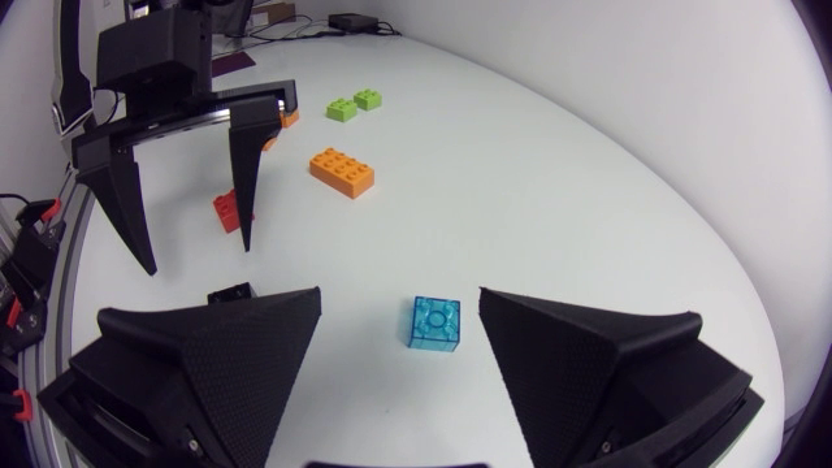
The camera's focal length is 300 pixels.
Input: Tell me how far into the scene the translucent blue brick sits, measured from the camera.
Output: 0.182 metres
Input: How much jaw opening does the translucent blue brick require?
Output: 0.031 metres
